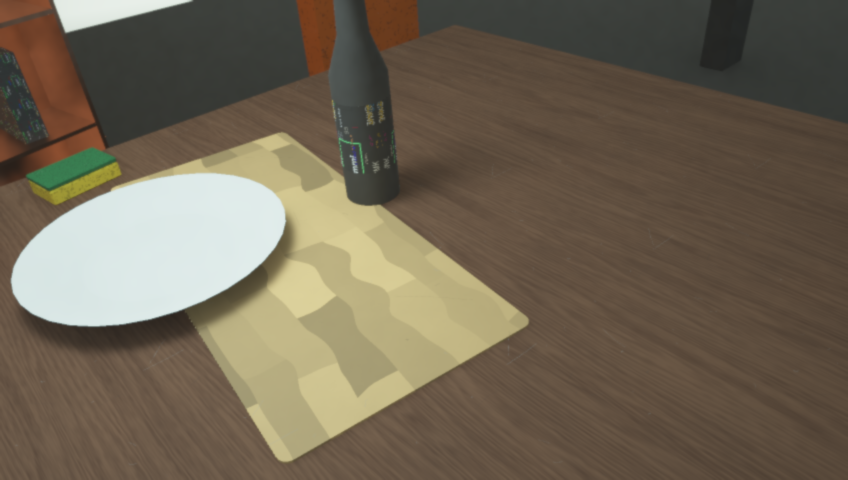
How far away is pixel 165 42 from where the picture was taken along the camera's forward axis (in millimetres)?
4095

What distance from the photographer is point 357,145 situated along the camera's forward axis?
66.5 centimetres

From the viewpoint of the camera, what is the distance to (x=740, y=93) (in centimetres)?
290.7

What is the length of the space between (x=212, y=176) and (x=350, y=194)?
16.2 cm

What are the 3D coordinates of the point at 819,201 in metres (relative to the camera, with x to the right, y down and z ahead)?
(0.400, -0.039, 0.661)

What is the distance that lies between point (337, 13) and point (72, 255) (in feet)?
1.16

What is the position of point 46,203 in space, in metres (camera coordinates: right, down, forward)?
(-0.440, -0.043, 0.762)

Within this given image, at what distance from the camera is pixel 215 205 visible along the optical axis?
2.336 ft

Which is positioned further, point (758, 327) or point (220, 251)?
point (220, 251)

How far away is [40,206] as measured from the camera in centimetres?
75.8

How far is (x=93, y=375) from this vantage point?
525 mm

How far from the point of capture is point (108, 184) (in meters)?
0.79

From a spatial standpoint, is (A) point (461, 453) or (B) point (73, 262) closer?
(A) point (461, 453)

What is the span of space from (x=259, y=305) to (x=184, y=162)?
0.33 meters

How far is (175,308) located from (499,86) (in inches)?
23.39

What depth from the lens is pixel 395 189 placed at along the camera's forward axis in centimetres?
71.2

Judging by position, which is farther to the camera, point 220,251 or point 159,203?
point 159,203

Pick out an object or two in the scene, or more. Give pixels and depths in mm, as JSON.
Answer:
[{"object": "plate", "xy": [148, 249], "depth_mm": 658}]
